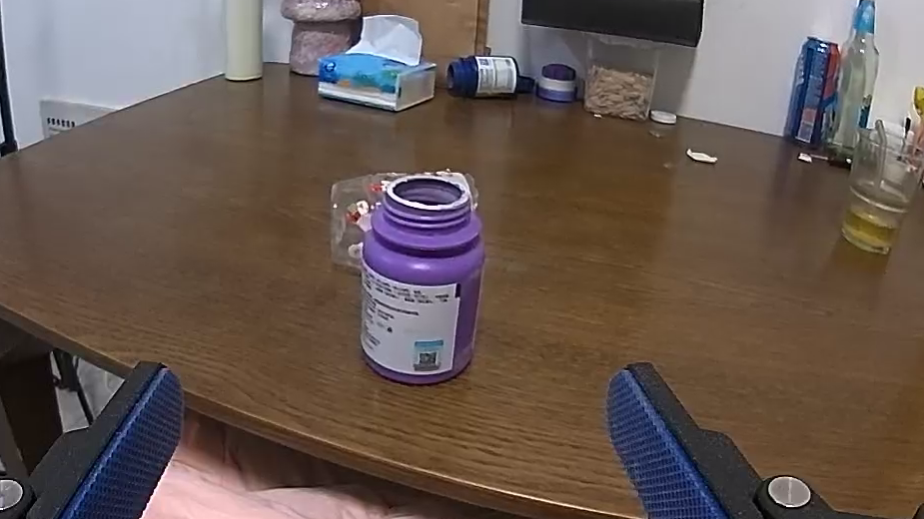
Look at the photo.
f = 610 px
Input: how wide would u say the purple bottle is
Tell me briefly.
Output: roughly 6.1 cm
Input: What's the range from the camera to the cup? Tell me briefly.
Output: Around 46.3 cm.
Input: How long is the purple bottle, as best you can tell? Tell me briefly.
Output: Roughly 11.2 cm at its longest.
Input: For this image, determine the depth of the purple bottle. Tell me briefly.
Output: Approximately 29.5 cm.
